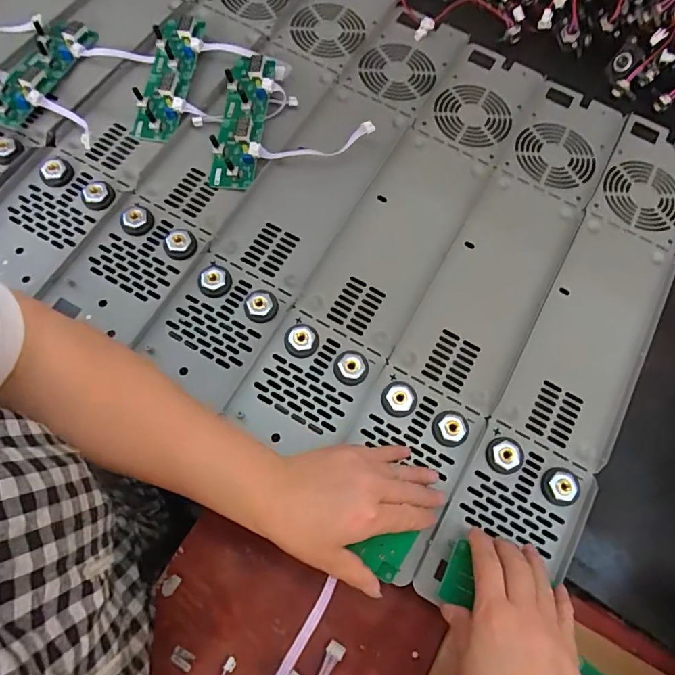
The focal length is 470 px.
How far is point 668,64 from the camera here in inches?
19.98

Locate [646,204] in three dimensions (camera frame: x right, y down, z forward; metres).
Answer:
(0.324, -0.140, 0.488)

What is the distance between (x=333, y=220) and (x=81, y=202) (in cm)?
24.9

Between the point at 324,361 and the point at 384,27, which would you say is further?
the point at 384,27

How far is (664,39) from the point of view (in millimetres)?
498

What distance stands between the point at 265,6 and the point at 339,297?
1.252 feet

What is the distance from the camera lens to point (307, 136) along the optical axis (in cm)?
49.5

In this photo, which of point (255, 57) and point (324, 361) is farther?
point (255, 57)

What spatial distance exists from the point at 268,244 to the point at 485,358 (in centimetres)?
23.3

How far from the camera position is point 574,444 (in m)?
0.403

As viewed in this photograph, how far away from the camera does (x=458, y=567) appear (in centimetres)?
34.6

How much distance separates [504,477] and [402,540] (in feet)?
0.353

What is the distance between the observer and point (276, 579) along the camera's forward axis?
15.81 inches

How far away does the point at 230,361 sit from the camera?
413mm

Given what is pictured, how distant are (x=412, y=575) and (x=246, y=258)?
0.313 m

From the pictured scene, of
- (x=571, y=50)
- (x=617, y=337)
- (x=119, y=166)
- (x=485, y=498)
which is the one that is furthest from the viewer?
(x=571, y=50)

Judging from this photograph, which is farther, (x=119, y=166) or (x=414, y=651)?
(x=119, y=166)

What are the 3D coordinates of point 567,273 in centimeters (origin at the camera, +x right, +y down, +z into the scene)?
(22.5, -6.2, 45.3)

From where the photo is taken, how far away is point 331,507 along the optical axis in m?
0.316

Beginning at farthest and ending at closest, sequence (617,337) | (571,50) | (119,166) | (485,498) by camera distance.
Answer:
(571,50)
(119,166)
(617,337)
(485,498)

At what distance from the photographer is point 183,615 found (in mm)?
392

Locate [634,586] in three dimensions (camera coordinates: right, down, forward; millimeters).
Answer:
(248, 208, 387)

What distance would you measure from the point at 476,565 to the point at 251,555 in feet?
0.634
